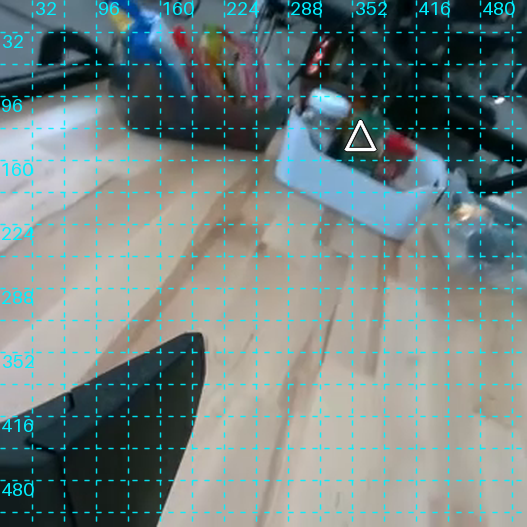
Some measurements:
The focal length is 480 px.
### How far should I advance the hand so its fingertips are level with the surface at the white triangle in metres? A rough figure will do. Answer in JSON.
{"answer_m": 0.44}

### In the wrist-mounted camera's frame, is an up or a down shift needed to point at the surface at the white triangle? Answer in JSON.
{"answer": "up"}

